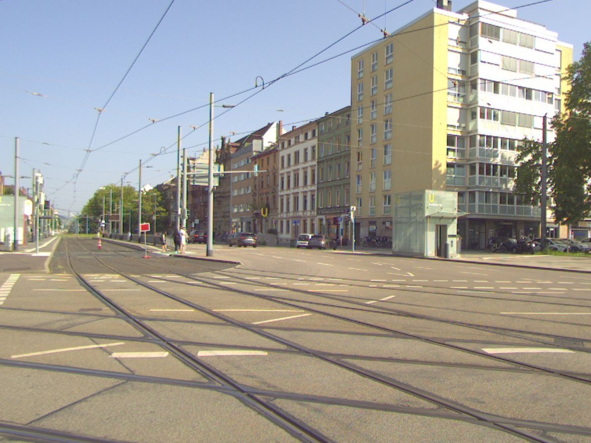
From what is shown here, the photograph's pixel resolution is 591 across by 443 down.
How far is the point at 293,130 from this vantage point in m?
77.7

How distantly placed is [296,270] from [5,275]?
9.12 metres

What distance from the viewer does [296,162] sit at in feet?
252

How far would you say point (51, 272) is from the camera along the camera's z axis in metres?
16.3

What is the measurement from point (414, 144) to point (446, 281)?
37997 mm

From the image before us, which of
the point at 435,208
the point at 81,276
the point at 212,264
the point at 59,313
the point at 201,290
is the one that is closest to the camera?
the point at 59,313

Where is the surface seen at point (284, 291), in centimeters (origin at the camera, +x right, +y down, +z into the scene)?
(-26, 161, 1190)

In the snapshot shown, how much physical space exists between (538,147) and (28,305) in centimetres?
4344

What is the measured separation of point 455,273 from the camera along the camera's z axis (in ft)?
56.1

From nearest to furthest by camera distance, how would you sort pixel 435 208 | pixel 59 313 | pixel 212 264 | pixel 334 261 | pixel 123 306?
pixel 59 313, pixel 123 306, pixel 212 264, pixel 334 261, pixel 435 208

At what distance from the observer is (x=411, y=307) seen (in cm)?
963

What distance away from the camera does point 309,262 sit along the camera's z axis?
21966 mm

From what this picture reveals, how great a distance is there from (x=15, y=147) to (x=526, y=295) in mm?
33402

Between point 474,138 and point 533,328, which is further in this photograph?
point 474,138

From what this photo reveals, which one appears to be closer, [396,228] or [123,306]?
[123,306]

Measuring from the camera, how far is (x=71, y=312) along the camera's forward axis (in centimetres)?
868

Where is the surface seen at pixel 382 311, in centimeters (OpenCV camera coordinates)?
(162, 160, 923)

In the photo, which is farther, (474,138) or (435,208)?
(474,138)

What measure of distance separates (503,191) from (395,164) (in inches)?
450

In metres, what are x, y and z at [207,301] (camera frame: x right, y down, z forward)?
(-1.77, 1.56, 10.17)

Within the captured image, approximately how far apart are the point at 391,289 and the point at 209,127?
1934 cm

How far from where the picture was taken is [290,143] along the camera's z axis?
78.7 metres

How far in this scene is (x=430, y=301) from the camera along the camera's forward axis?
1051 cm
